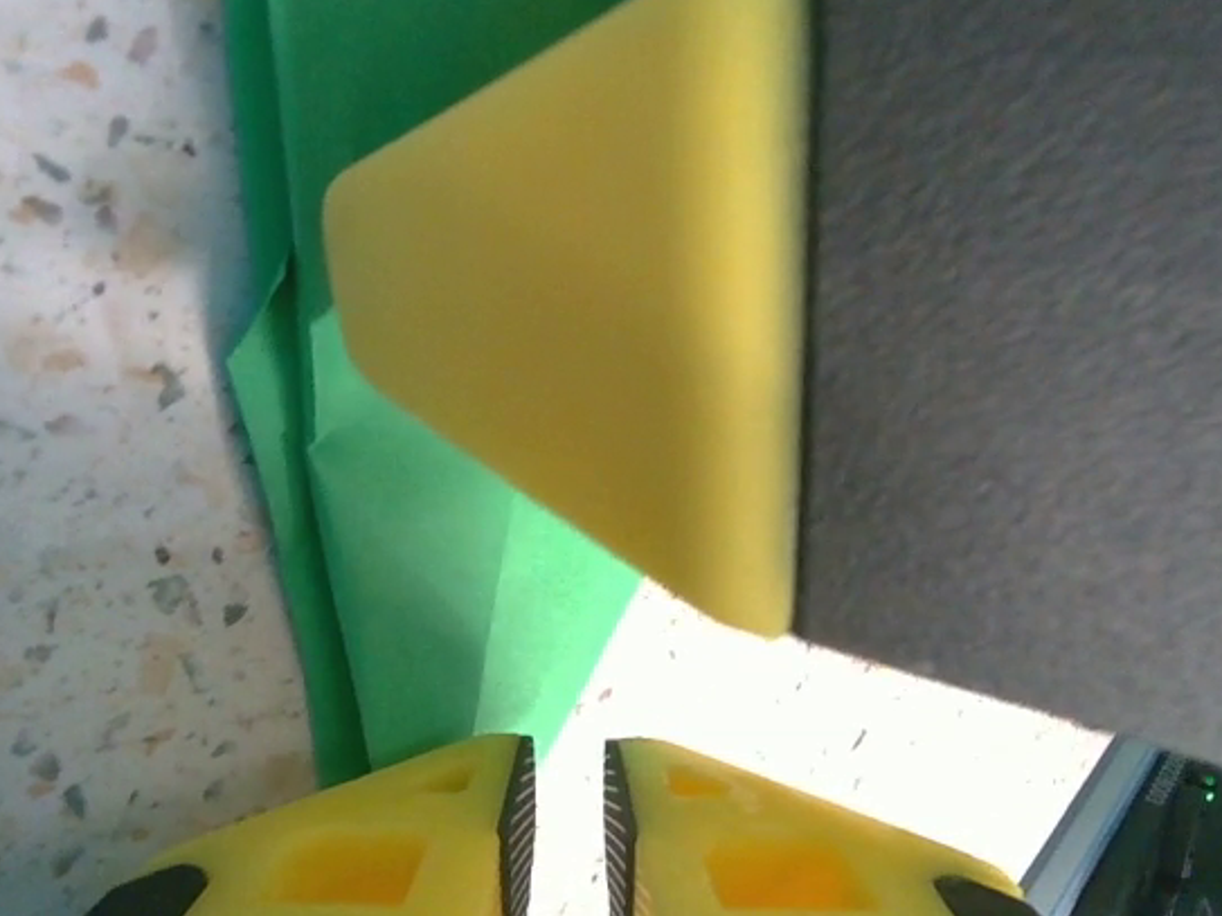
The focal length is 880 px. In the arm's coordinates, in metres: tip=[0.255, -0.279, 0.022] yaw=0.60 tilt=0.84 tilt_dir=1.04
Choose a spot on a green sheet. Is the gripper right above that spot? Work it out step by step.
Green sheet: at (455, 613)
Going straight down, the gripper lands at: (497, 740)
Error right in the image: about -0.005 m
Error up in the image: about 0.017 m
Image right, in the arm's axes = (cos(yaw), sin(yaw)) = (cos(0.60), sin(0.60)) = (0.825, 0.565)
Image up, in the arm's axes = (-sin(yaw), cos(yaw)) = (-0.565, 0.825)
Move = error right * image right + error up * image up = -0.005 * (0.825, 0.565) + 0.017 * (-0.565, 0.825) = (-0.014, 0.011) m
Target = tip + move = (0.255, -0.279) + (-0.014, 0.011) = (0.241, -0.268) m
Distance to move = sqrt((-0.014)^2 + 0.011^2) = 0.018 m
Lined up (within 0.02 m)? 0.018 < 0.02, so yes
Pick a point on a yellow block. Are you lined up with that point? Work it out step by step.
Yellow block: at (565, 264)
Going straight down, the gripper lands at: (497, 740)
Error right in the image: about -0.027 m (measured in the arm's xy plane; from this camera angle, the point appears right of the landing spot)
Error up in the image: about 0.051 m
Image right, in the arm's axes = (cos(yaw), sin(yaw)) = (cos(0.60), sin(0.60)) = (0.825, 0.565)
Image up, in the arm's axes = (-sin(yaw), cos(yaw)) = (-0.565, 0.825)
Move = error right * image right + error up * image up = -0.027 * (0.825, 0.565) + 0.051 * (-0.565, 0.825) = (-0.051, 0.027) m
Target = tip + move = (0.255, -0.279) + (-0.051, 0.027) = (0.204, -0.252) m
Distance to move = sqrt((-0.051)^2 + 0.027^2) = 0.058 m
Lined up (within 0.02 m)? 0.058 >= 0.02, so no
